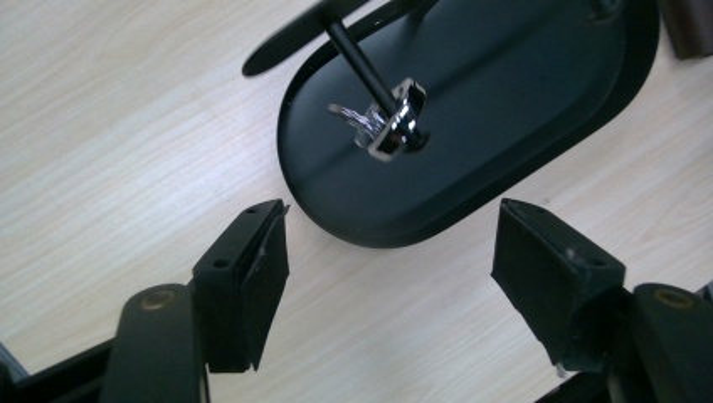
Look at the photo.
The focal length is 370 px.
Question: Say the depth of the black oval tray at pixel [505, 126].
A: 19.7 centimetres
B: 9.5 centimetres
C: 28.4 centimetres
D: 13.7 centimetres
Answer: C

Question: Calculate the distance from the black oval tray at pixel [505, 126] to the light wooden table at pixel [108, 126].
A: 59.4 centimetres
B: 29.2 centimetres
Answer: B

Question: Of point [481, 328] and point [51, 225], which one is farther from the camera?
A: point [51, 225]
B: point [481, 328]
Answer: B

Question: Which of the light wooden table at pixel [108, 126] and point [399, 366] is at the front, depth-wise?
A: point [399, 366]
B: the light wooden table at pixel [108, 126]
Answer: B

